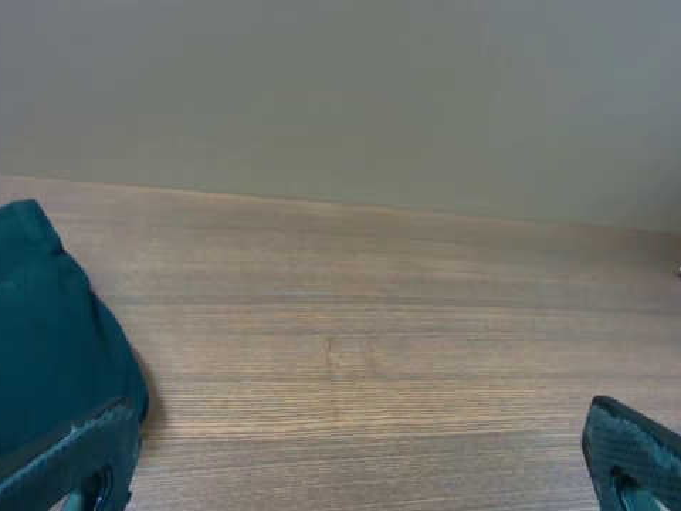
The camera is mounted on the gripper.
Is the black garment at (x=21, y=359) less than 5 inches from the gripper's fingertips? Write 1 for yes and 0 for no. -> 0
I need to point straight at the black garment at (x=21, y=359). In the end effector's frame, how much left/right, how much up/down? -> 7.6 inches left, 3.6 inches down
